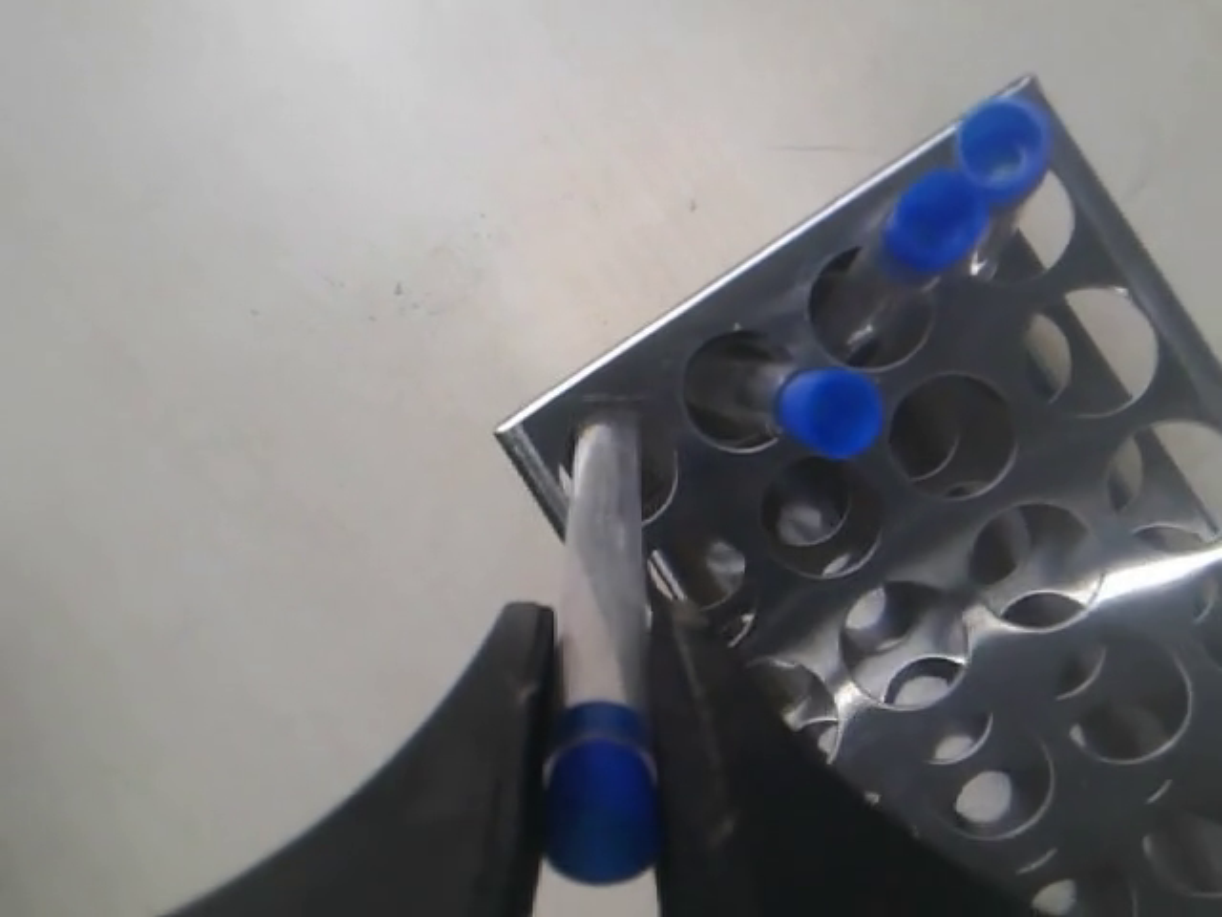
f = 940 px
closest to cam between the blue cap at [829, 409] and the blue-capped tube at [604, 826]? The blue-capped tube
